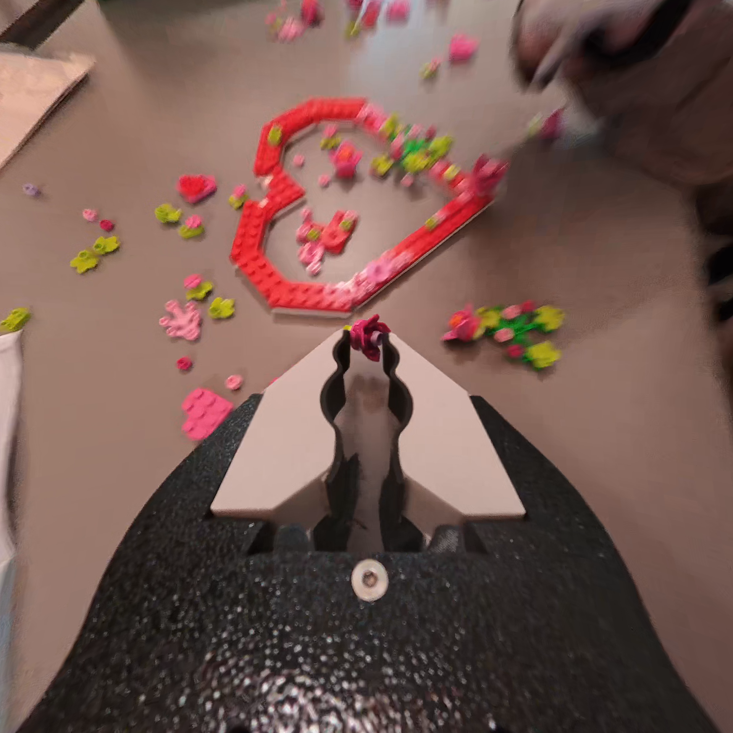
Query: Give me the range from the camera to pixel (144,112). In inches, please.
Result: 10.0
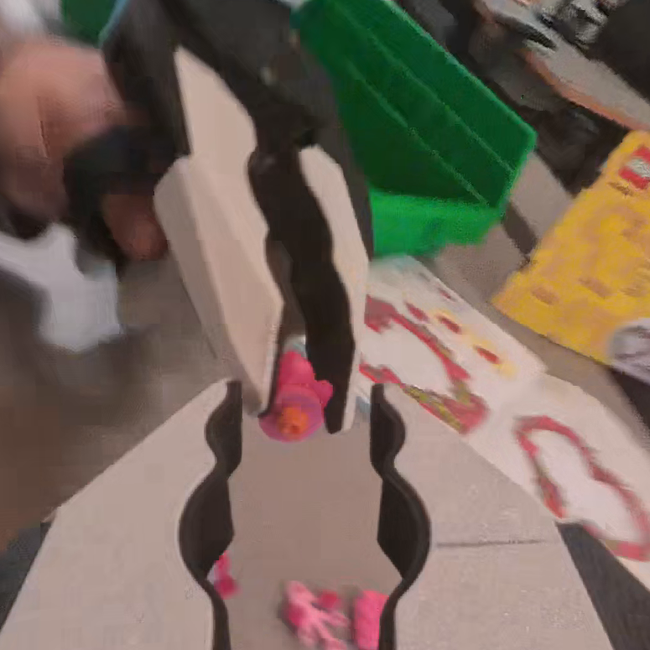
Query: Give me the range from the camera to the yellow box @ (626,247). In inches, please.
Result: 18.2
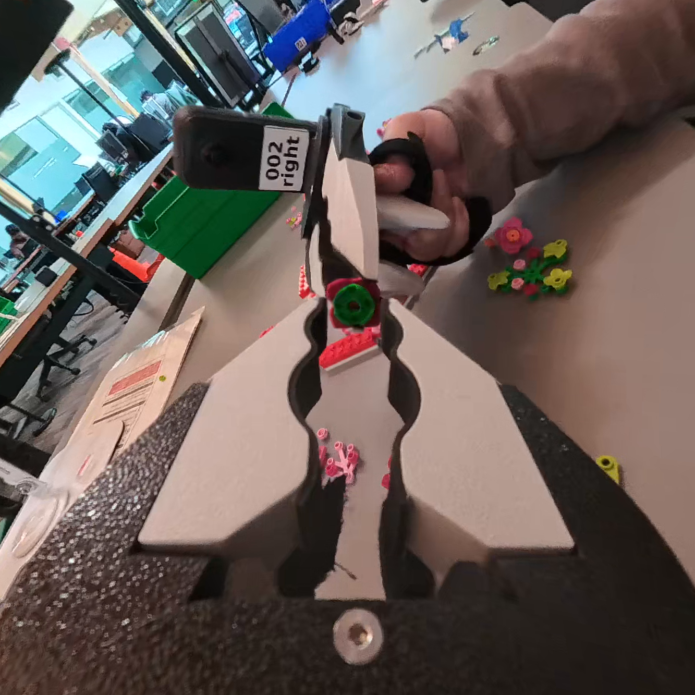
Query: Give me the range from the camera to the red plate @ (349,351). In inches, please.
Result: 12.3
